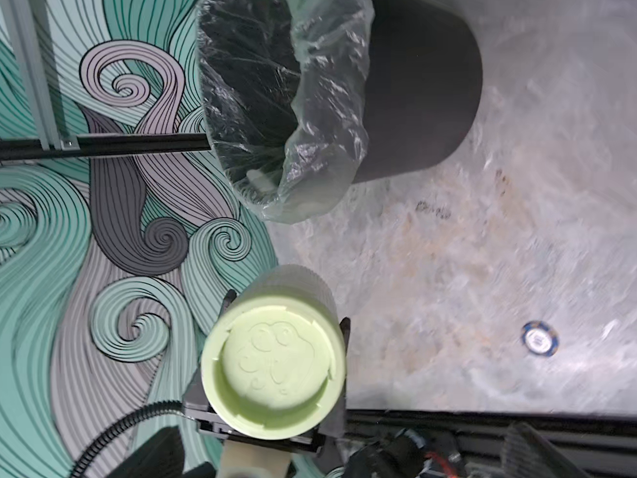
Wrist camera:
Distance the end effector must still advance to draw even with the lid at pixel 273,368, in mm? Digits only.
78
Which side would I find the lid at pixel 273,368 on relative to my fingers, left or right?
left
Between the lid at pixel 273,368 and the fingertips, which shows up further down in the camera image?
the fingertips
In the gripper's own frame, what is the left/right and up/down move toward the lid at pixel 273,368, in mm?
38 left, 49 down
